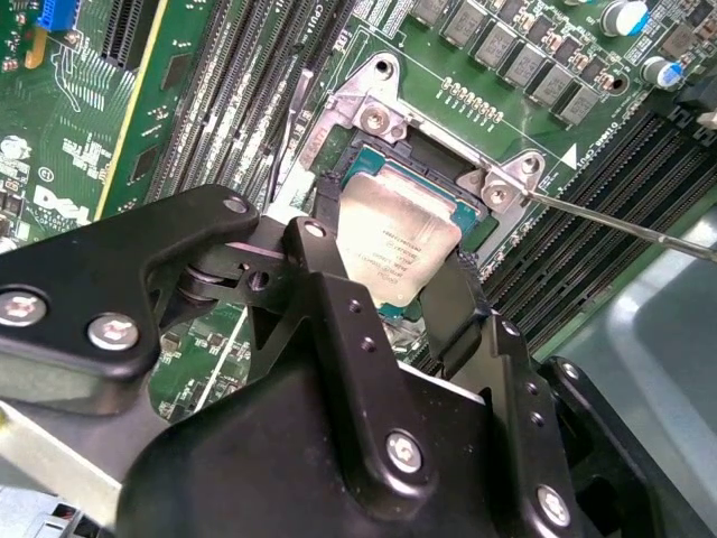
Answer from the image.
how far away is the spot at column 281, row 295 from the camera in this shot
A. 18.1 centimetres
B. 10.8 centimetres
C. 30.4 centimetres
B
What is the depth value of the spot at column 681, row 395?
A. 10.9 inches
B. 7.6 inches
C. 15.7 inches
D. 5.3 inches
D
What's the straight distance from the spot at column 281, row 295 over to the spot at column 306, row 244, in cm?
1.5 centimetres
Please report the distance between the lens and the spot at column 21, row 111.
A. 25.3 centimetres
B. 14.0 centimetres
B
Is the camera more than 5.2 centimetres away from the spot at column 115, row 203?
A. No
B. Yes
B
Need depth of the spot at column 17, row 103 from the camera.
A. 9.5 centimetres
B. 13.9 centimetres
B
